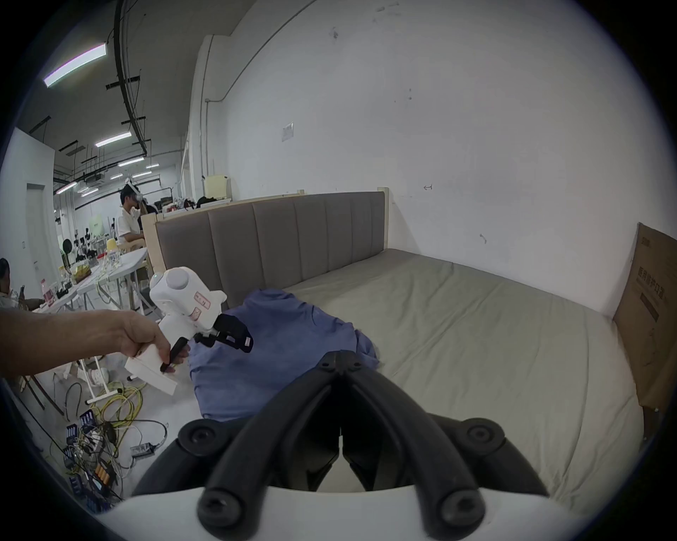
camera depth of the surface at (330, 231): 88.5 cm
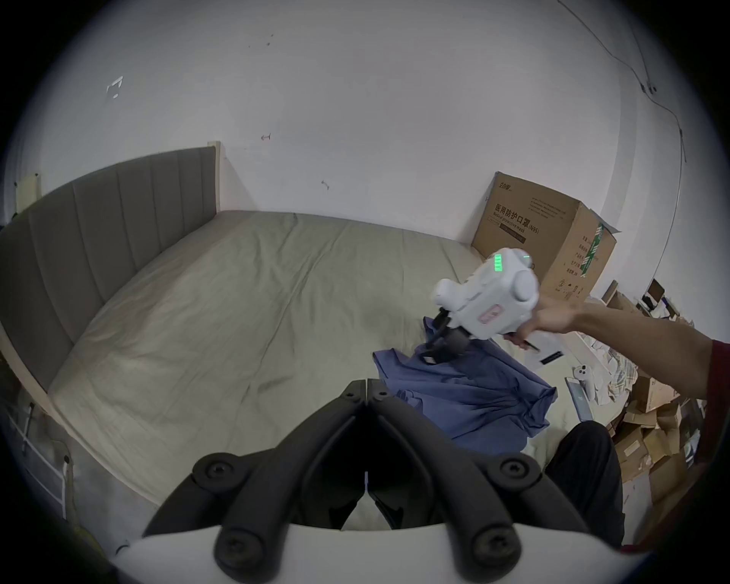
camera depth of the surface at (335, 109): 77.2 cm
